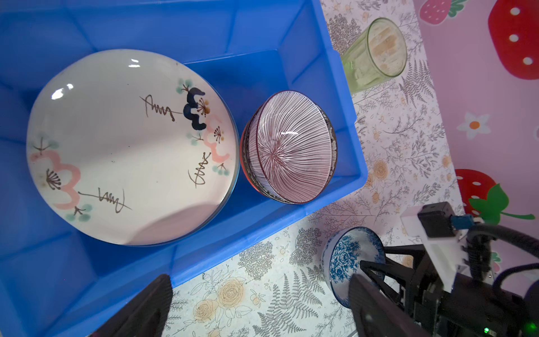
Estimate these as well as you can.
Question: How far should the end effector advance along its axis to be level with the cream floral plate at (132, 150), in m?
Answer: About 0.147 metres.

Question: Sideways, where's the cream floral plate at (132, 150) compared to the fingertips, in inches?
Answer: 5.8 inches left.

